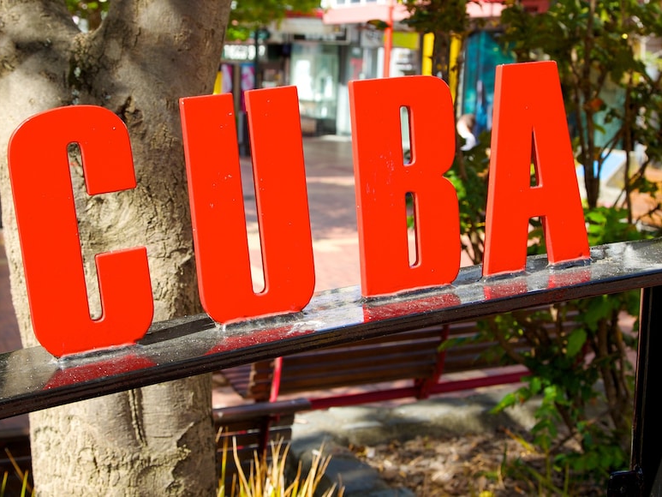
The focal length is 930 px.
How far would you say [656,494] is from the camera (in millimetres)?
2563

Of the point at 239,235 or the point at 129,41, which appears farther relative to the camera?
the point at 129,41

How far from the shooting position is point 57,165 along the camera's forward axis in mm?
1904

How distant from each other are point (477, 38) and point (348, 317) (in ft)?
67.7

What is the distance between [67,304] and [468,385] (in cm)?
444

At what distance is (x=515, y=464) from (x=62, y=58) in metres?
3.11

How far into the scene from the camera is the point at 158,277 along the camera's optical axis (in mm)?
2967

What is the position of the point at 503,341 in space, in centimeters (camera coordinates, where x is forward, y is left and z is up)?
(470, -87, -47)

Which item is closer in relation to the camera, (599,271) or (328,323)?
(328,323)

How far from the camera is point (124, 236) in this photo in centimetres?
290

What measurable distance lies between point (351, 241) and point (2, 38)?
9613 millimetres

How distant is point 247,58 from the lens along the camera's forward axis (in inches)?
858

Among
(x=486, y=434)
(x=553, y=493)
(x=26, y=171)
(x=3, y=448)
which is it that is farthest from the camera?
(x=486, y=434)

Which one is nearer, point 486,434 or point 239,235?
point 239,235

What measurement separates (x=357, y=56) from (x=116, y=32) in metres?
25.2

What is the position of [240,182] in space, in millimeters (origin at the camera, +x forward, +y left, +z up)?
(2153, 211, 154)

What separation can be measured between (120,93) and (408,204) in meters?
3.10

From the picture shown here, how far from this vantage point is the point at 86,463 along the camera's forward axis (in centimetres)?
292

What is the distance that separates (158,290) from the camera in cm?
297

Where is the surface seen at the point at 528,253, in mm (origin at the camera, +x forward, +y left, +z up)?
(4569, -968, -23)

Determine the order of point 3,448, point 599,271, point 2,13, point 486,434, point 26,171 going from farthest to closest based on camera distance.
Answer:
point 486,434
point 3,448
point 2,13
point 599,271
point 26,171

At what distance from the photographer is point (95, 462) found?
291 cm

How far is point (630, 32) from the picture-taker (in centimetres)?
486
